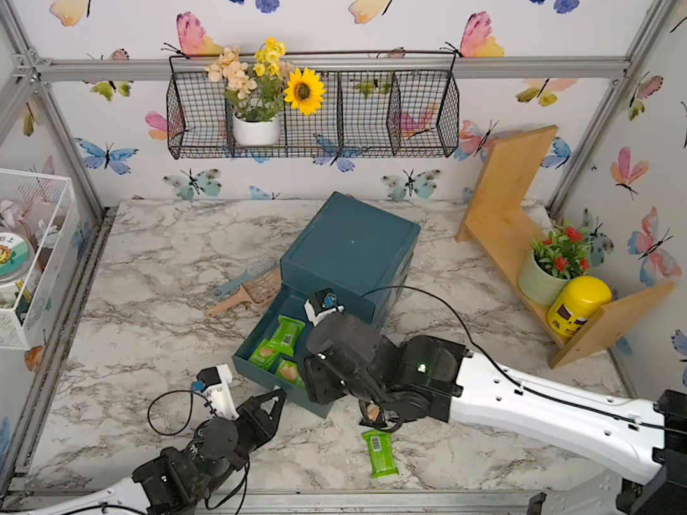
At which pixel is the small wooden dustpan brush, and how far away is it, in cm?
(260, 286), 107.9 cm
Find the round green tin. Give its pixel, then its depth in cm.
(6, 257), 66.5 cm
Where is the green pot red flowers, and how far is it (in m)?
(554, 260), 0.879 m
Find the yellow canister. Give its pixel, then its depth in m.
(577, 300), 0.854 m
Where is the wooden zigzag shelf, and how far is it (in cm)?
(500, 233), 108.0 cm
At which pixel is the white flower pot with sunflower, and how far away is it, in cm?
(258, 93), 88.1 cm
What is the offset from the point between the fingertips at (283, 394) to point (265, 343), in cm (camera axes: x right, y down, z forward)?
-3.4, -7.4, 6.7
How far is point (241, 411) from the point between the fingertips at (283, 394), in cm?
10.9
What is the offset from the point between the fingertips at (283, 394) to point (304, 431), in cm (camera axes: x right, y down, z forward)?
3.7, 8.8, 6.6
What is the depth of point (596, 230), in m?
1.103
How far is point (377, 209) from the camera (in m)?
0.922
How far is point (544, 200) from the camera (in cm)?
124.7
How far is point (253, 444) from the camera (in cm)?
71.6
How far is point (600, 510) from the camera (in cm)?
52.6
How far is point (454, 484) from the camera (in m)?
0.823
